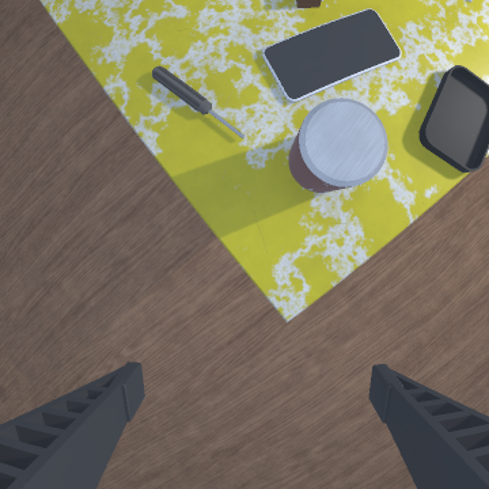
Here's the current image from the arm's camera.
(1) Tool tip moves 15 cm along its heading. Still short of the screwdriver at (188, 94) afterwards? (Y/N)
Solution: Y
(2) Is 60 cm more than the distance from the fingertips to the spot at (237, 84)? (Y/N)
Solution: Y
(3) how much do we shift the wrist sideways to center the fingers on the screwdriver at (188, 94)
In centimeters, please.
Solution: 7.1 cm to the left
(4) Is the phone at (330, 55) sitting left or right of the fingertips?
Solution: right
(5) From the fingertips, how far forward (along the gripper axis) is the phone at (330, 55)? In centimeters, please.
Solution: about 23.6 cm
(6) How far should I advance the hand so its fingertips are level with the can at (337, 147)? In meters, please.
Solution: about 0.122 m
